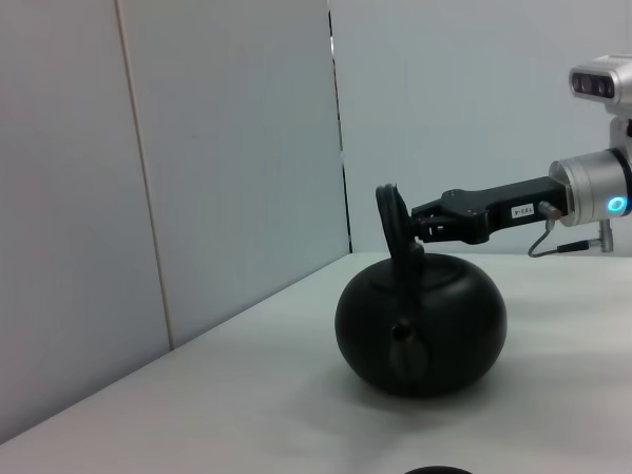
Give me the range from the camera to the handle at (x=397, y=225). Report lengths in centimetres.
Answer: About 48.7 centimetres from the camera.
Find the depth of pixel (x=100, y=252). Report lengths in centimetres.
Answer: Maybe 57.5 centimetres.
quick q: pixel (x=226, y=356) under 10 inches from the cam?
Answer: No.
